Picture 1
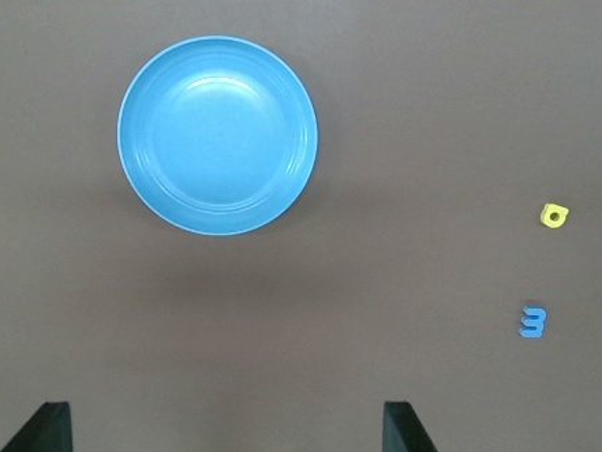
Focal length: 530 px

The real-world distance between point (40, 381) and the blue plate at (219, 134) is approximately 35.9 cm.
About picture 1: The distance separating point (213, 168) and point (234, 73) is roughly 9.8 cm.
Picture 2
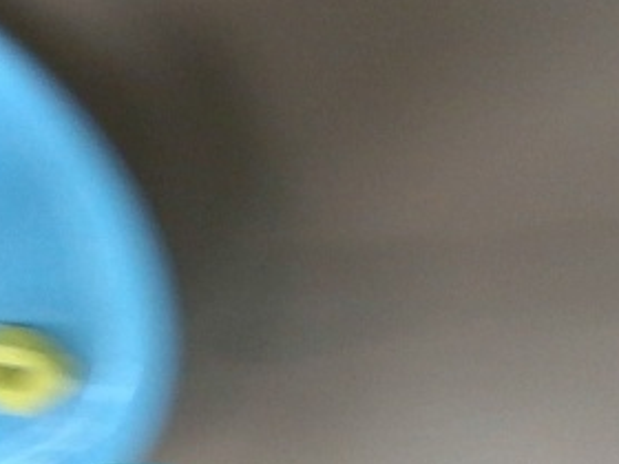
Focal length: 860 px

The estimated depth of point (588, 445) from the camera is 26.0 cm.
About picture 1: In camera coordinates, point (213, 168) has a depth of 54.2 cm.
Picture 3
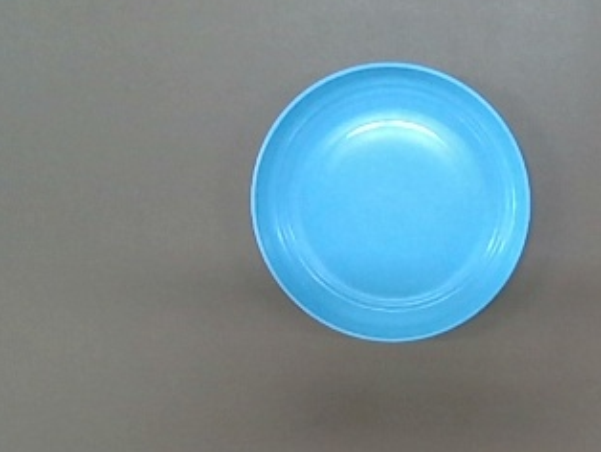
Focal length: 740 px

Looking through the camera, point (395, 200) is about 54.5 cm away.
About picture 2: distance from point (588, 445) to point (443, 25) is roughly 13.8 cm
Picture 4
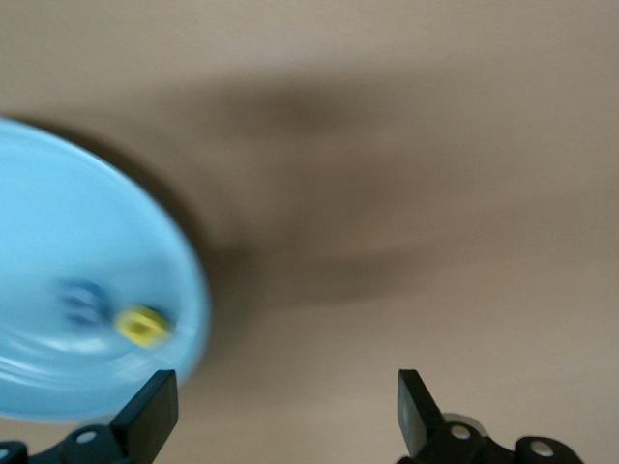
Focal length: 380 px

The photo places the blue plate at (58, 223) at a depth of 20.9 cm.
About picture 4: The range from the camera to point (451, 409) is 31.4 cm.
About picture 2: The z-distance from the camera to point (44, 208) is 19.3 cm.
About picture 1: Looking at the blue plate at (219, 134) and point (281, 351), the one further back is point (281, 351).
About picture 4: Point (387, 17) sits 18.2 cm from the camera.
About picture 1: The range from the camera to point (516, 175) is 58.4 cm.
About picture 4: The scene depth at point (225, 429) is 30.4 cm.
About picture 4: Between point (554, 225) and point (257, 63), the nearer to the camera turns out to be point (257, 63).
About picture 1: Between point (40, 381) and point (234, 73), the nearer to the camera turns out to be point (234, 73).
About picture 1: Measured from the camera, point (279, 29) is 51.9 cm away.
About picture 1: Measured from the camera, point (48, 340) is 58.6 cm away.
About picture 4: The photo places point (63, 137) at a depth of 19.5 cm.
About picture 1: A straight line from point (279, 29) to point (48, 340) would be 42.6 cm long.
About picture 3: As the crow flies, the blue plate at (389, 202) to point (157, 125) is 17.8 cm.
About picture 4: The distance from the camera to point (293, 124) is 20.2 cm.
